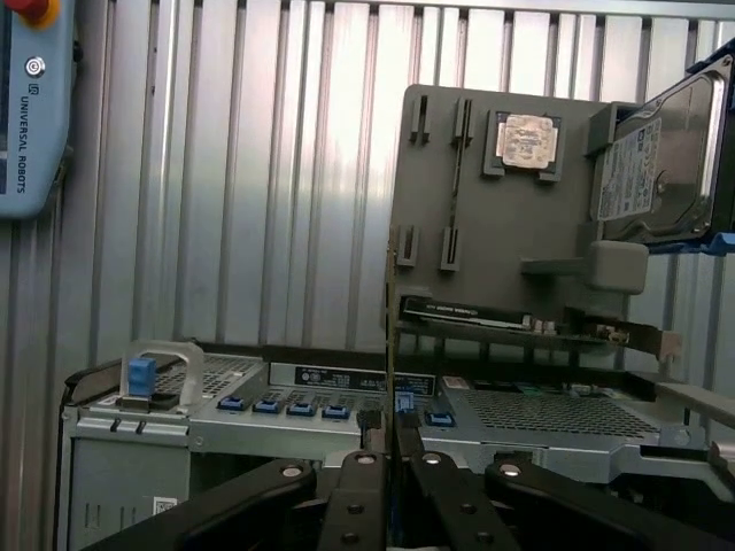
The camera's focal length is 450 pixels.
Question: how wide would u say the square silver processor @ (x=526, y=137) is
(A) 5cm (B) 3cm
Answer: A

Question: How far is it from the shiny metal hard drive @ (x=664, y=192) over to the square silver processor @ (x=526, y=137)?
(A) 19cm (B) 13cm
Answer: B

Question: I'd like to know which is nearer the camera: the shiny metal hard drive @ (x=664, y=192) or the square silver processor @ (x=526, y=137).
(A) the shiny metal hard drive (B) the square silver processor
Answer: A

